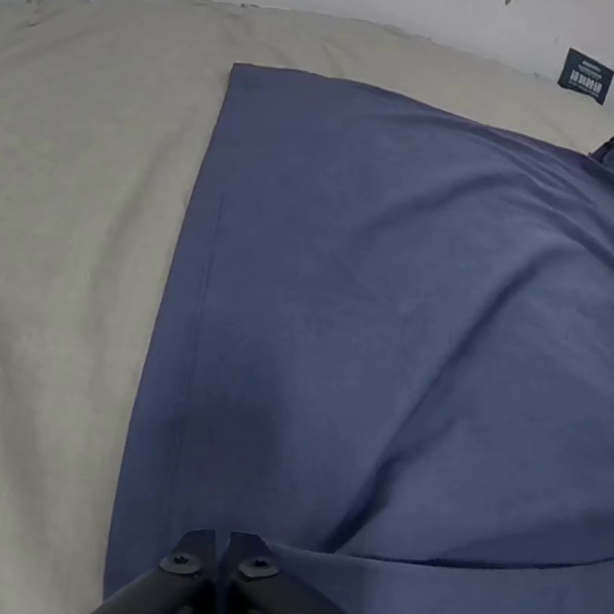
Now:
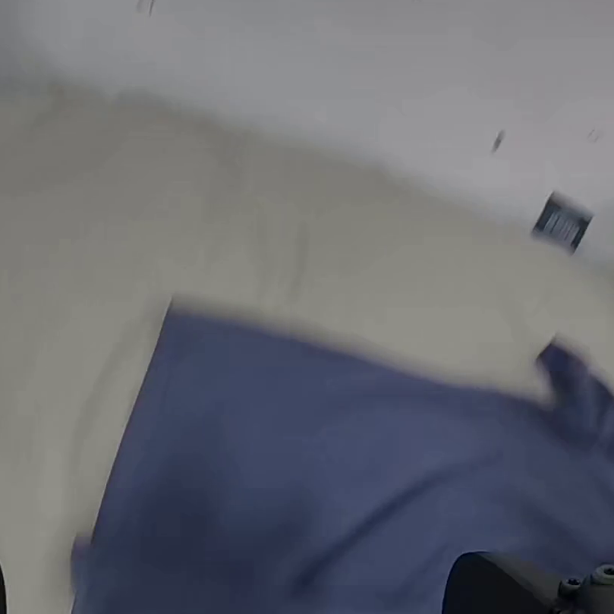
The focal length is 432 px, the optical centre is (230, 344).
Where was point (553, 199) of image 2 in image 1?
[572, 57]
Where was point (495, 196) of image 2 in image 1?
[514, 56]
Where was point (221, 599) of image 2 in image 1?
[353, 403]
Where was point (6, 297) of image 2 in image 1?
[16, 140]
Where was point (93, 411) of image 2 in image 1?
[138, 214]
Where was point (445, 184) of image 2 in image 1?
[460, 43]
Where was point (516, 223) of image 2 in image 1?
[540, 75]
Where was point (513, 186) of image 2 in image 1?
[530, 45]
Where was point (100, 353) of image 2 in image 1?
[136, 164]
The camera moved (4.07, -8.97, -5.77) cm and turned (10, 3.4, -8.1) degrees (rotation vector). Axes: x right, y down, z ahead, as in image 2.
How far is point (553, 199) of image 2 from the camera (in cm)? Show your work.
In image 1: (572, 57)
Lens distortion: too large to triangulate
Depth by eye: about 96.9 cm
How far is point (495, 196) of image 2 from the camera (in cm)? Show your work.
In image 1: (514, 56)
Lens distortion: too large to triangulate
Depth by eye: about 101.7 cm
